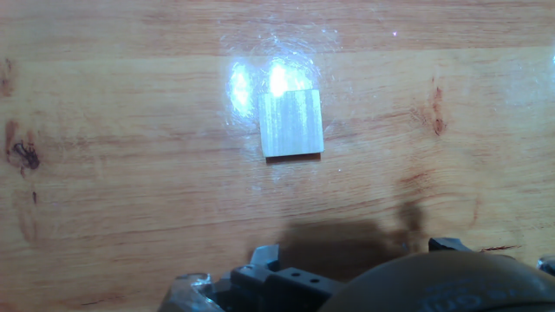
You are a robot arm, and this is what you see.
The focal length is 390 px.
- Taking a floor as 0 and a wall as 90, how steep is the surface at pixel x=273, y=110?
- 1°.
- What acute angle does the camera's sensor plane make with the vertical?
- 88°.
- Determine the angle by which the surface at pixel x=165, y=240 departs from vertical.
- 90°.
